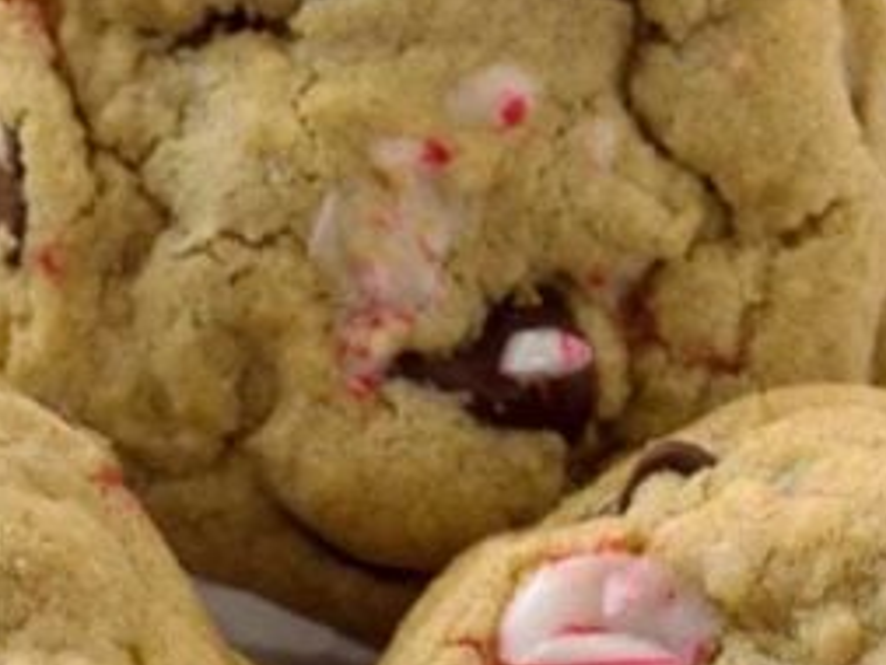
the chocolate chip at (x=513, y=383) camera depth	437 mm
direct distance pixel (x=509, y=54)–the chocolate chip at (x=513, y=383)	24 mm
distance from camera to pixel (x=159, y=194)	440 mm
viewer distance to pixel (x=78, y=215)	438 mm
